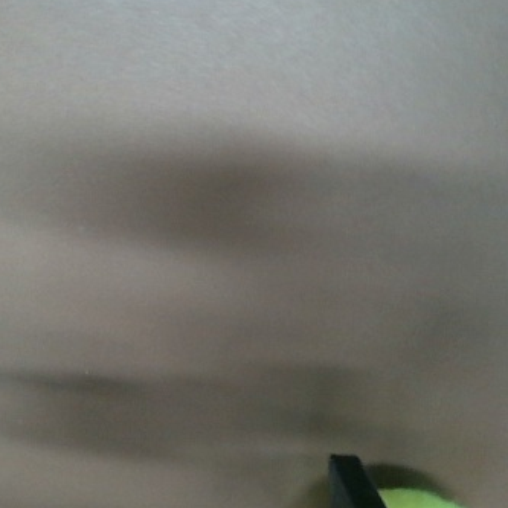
side-to-side offset of the yellow-green tennis ball at pixel (417, 507) from fingertips
a) right 88 millimetres
b) left 88 millimetres
a) right 88 millimetres
How far off is the yellow-green tennis ball at pixel (417, 507) from whoever took this picture?
a) 206 millimetres
b) 301 millimetres
a) 206 millimetres
What vertical correction in the tool frame aligns the tool tip with the yellow-green tennis ball at pixel (417, 507)?
a) up 34 millimetres
b) down 34 millimetres
b) down 34 millimetres
